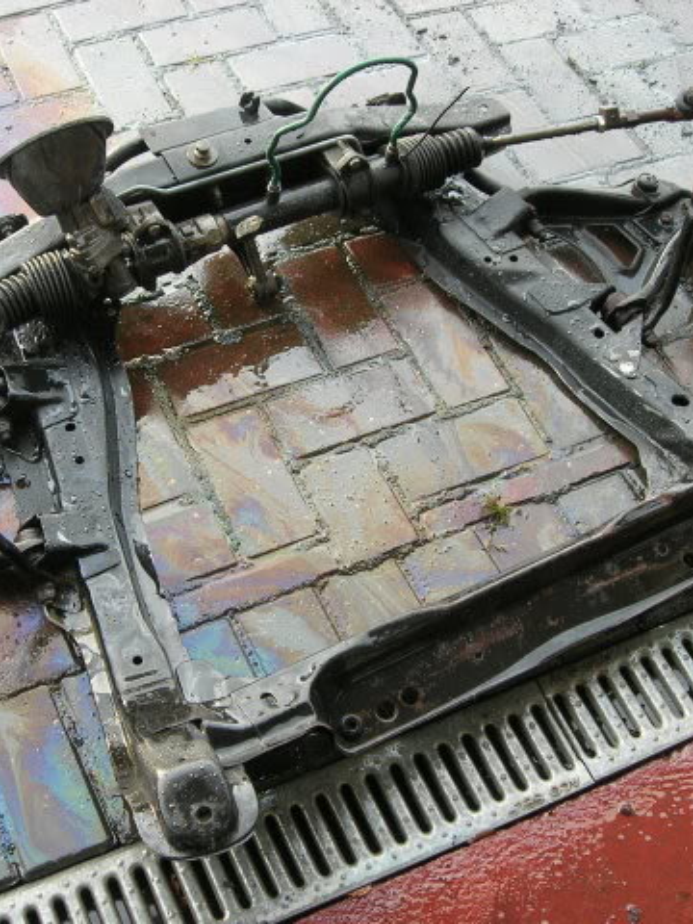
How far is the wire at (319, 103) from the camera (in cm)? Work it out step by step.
Edges: (265, 154), (415, 90)
True size ≈ 19.5 cm
Apparent size = √((415 - 265)² + (154 - 90)²) = 163 px
Focal length ≈ 1350 px
Depth = focal length · true size / apparent size = 1350 · 19.5 / 163 = 161.5 cm
